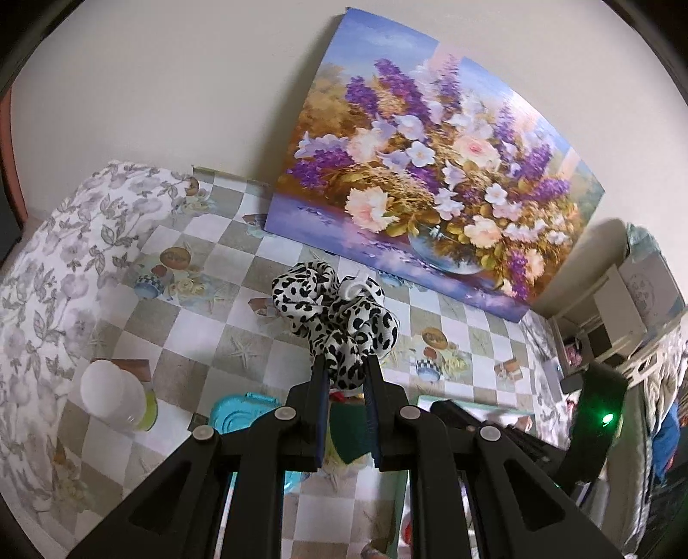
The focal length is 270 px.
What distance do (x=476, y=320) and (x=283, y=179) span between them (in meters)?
0.45

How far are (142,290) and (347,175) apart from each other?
0.34 metres

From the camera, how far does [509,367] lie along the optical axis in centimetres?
45.3

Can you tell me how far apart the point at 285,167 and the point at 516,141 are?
0.38m

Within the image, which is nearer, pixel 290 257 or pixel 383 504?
pixel 383 504

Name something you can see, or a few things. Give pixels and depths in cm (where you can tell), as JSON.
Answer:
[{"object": "checkered tablecloth", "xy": [224, 301], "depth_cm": 33.5}, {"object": "black-and-white spotted scrunchie", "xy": [336, 310], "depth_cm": 14.5}, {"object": "white jar", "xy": [112, 400]}]

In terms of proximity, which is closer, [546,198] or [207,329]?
[207,329]

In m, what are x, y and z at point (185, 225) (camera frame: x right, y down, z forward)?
(-0.267, -0.119, 0.378)

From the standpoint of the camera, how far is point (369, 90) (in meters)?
0.29

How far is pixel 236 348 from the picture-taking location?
0.31 metres

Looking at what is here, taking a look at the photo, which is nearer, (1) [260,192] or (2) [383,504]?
(2) [383,504]

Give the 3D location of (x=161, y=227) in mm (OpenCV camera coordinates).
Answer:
(-305, -114, 357)

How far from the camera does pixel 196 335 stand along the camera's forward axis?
0.29 metres

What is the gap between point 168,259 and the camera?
0.33 meters

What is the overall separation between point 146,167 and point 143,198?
0.412 feet

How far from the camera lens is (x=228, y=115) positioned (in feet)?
1.20

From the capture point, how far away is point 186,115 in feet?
1.17

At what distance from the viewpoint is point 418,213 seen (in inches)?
15.77
